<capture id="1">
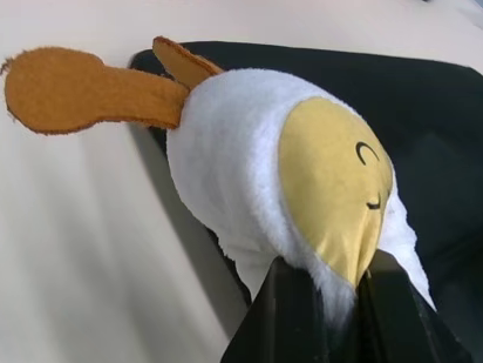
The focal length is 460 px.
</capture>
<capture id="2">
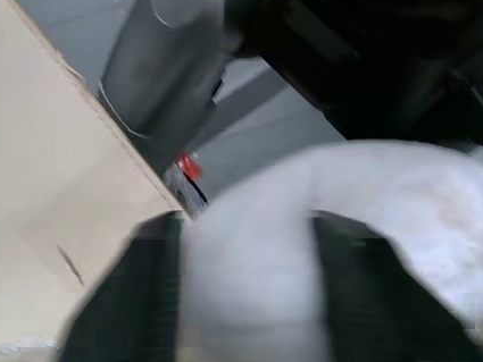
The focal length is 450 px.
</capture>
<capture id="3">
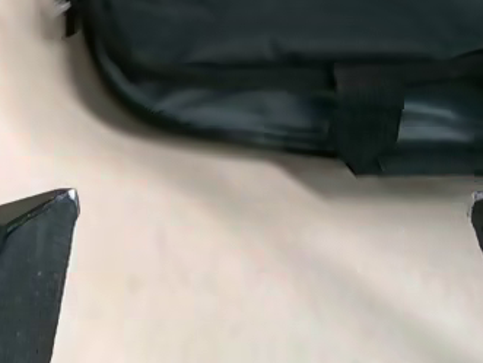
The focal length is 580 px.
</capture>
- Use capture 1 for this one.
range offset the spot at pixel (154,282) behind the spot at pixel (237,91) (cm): 12
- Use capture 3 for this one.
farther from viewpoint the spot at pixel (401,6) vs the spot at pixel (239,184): spot at pixel (401,6)
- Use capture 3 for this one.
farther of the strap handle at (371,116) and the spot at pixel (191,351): strap handle at (371,116)
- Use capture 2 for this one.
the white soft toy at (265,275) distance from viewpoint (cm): 9
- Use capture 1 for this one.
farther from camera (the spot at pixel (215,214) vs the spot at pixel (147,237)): spot at pixel (147,237)
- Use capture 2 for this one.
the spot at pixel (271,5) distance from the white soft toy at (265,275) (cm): 23
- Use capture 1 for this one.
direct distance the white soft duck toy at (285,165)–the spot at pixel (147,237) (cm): 16
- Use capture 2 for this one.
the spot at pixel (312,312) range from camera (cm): 9
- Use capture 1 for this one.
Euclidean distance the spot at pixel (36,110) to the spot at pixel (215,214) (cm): 4
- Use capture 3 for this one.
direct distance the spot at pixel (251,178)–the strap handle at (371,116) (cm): 6
